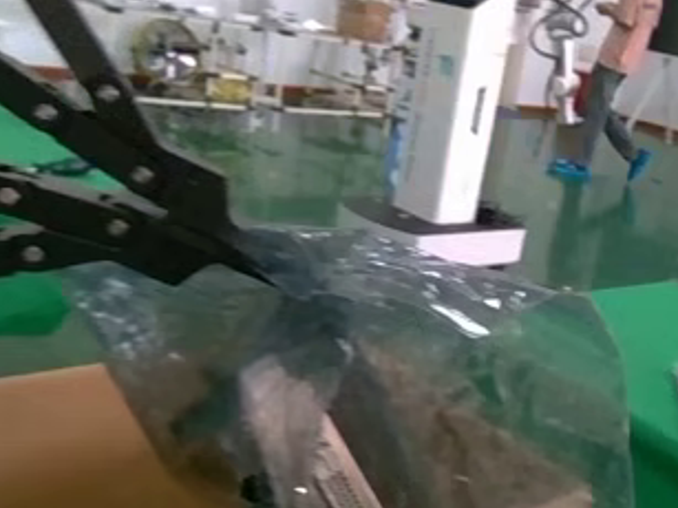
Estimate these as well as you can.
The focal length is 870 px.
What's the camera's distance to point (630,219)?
Maybe 487.2cm.
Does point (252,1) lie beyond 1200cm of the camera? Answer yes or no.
No.
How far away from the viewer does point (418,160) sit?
Estimated at 330.1cm.
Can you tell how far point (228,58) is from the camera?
The camera is 556.2cm from point (228,58).
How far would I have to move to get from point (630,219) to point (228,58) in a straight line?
Around 263.5cm.
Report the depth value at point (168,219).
Its depth is about 24.6cm.
